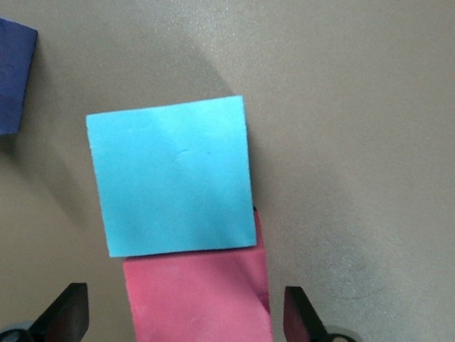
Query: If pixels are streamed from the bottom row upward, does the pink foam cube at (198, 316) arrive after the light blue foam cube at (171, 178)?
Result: No
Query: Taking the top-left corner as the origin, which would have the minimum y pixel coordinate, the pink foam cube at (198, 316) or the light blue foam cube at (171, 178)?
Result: The light blue foam cube
